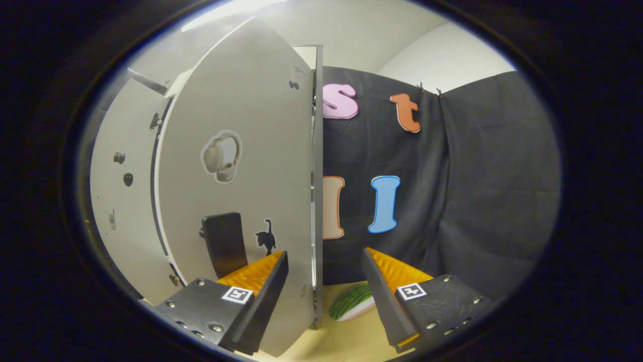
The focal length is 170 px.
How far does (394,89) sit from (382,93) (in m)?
0.11

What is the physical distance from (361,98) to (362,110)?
8.2 centimetres

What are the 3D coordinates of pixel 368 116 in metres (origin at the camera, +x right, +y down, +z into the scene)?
(0.221, -0.372, 0.686)

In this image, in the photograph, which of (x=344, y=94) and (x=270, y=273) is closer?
(x=270, y=273)

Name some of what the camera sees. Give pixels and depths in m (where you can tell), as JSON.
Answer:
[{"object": "dark handle", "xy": [224, 242]}, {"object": "watermelon-slice toy", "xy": [351, 301], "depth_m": 0.457}, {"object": "headphone sticker", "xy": [220, 156]}, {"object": "black cat sticker", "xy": [265, 236]}]

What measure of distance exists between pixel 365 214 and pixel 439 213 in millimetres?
498

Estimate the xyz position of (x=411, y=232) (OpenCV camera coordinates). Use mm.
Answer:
(492, 298, 760)

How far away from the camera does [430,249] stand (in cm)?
80.0

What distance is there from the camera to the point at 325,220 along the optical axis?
684 millimetres

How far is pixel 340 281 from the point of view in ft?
2.42

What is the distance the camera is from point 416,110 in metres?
0.73

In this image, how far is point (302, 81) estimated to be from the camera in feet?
0.87

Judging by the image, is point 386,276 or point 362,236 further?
point 362,236

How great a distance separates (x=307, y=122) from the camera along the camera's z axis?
0.964 feet

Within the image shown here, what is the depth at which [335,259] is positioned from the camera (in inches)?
28.23

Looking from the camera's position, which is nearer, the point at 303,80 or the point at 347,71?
the point at 303,80

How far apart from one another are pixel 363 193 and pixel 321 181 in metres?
0.44

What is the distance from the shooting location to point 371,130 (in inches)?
27.26
